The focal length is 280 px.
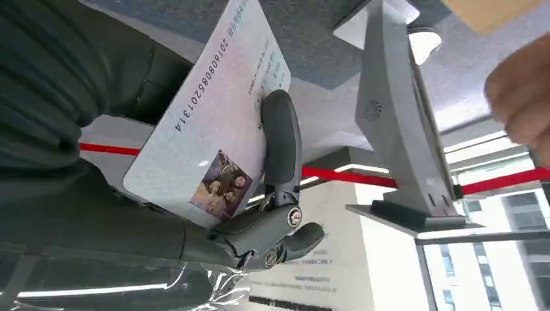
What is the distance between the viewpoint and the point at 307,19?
1382 mm

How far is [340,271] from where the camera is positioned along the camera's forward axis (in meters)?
3.170

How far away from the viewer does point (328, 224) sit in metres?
3.421

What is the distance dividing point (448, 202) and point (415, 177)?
21.4 centimetres

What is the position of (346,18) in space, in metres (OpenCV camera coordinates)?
(0.352, -0.689, 1.379)

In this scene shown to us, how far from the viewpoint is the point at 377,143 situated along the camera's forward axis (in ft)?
3.934

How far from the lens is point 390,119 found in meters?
1.162

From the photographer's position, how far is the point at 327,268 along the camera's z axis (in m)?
3.314

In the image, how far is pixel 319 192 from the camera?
11.871ft

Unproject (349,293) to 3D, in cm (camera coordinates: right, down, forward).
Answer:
(81.3, 148.1, 304.2)

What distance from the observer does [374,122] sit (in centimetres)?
121.9

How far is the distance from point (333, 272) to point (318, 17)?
2784 mm

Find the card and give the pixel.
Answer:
[215,123]

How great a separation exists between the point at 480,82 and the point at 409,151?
164.7 cm
